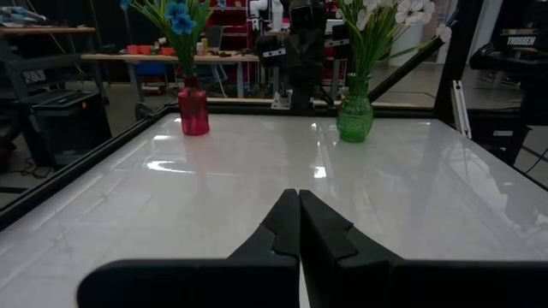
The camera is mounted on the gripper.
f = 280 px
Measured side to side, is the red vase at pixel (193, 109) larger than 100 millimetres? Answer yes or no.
No
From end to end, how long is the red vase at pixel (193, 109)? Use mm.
It's about 125 millimetres long.
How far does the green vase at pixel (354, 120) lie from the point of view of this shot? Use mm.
571 millimetres from the camera.
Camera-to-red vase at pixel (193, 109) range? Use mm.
I'd say 590 millimetres.
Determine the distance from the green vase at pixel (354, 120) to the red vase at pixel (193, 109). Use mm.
It comes to 340 millimetres.
